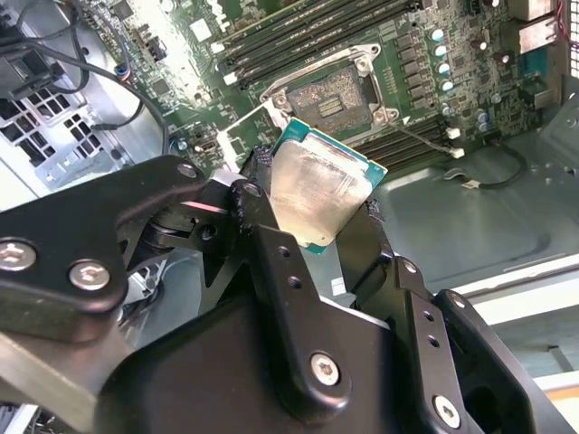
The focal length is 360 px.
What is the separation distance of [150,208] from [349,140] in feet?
0.84

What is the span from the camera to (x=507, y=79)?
0.28 meters

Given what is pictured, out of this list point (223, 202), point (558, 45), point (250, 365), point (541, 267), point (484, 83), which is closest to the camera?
point (250, 365)

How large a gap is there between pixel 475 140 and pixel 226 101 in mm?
221

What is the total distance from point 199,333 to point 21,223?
0.120 feet

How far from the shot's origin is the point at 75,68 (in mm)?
297

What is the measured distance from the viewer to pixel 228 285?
3.72 inches

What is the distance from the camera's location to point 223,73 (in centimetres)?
28.2

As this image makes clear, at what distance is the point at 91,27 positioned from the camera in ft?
0.88

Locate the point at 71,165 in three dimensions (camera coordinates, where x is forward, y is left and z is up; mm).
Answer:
(287, 174, 41)

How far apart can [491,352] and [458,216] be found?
0.672 feet

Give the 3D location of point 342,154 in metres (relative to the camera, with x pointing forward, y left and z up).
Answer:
(0.139, -0.021, 0.024)

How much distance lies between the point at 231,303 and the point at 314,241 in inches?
3.50

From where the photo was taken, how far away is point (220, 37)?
0.894 ft

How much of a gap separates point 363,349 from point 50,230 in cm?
6.8

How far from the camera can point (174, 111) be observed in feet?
1.01

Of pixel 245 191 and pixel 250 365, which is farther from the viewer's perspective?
pixel 245 191

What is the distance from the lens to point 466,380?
0.10 m

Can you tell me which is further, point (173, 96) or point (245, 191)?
point (173, 96)

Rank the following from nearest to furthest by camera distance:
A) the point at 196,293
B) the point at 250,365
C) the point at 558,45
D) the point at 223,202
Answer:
the point at 250,365
the point at 223,202
the point at 558,45
the point at 196,293

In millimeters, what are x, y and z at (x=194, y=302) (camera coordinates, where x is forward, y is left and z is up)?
(332, 86, -81)

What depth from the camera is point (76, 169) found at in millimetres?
290

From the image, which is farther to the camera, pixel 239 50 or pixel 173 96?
pixel 173 96
